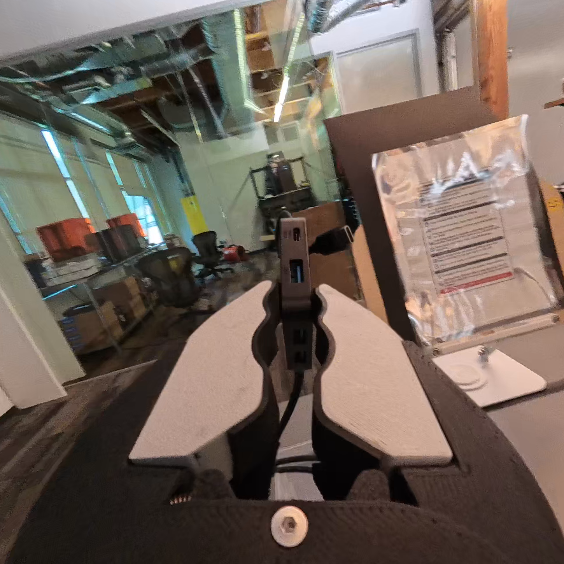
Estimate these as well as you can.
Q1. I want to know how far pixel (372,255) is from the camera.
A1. 19.0 in

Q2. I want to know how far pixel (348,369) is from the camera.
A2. 3.2 in

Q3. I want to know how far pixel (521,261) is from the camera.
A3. 18.5 in

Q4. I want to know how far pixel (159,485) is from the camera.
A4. 2.3 in

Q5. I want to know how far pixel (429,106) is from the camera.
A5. 22.4 in

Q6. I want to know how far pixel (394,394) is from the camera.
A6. 2.9 in

